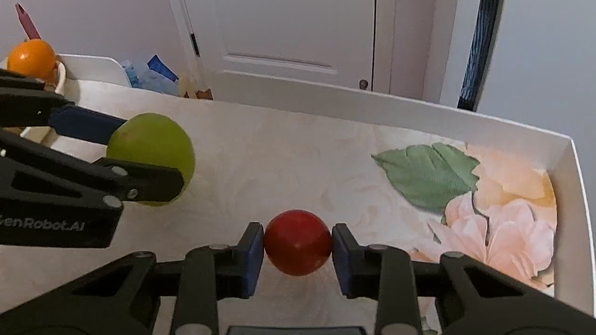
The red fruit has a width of 2.7 centimeters.
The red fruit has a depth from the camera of 13.5 centimeters.
